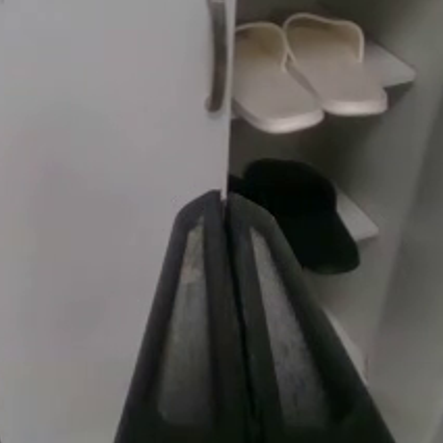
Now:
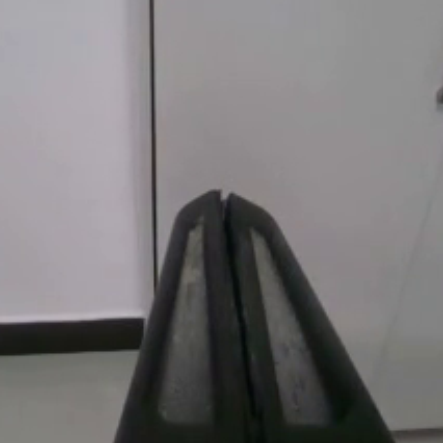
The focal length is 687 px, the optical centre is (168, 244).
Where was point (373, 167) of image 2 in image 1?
[161, 185]
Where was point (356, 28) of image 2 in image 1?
[104, 51]
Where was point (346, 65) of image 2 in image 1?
[104, 90]
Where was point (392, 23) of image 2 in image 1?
[140, 42]
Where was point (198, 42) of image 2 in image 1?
out of view
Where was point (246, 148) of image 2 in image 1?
[22, 192]
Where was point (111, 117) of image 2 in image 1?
out of view
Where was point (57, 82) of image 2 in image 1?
out of view
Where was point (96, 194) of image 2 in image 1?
out of view
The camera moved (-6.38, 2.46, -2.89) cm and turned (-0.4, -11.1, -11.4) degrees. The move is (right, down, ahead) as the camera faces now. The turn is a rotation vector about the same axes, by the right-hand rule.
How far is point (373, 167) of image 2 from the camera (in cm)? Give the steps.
In image 1: (161, 185)
Lens distortion: small
Corrected for the turn = (161, 185) rotated by (0.4, 11.1, 11.4) degrees = (307, 192)
Disparity in x = 307 - 373 = -66 px
Pixels from centre = 307 - 168 = 139 px
Depth = (focal length × move right - pixels from centre × move ahead) / disparity = (687 × (-6.38) - 139 × (-2.89)) / (-66) = (-4383.06 - (-401.71)) / (-66) = -3981.35 / (-66) = 60.3 cm
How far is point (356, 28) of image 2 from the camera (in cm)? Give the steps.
In image 1: (104, 51)
Lens distortion: small
Corrected for the turn = (104, 51) rotated by (0.4, 11.1, 11.4) degrees = (277, 49)
Disparity in x = 277 - 356 = -79 px
Pixels from centre = 277 - 168 = 109 px
Depth = (focal length × move right - pixels from centre × move ahead) / disparity = (687 × (-6.38) - 109 × (-2.89)) / (-79) = (-4383.06 - (-315.01)) / (-79) = -4068.05 / (-79) = 51.5 cm
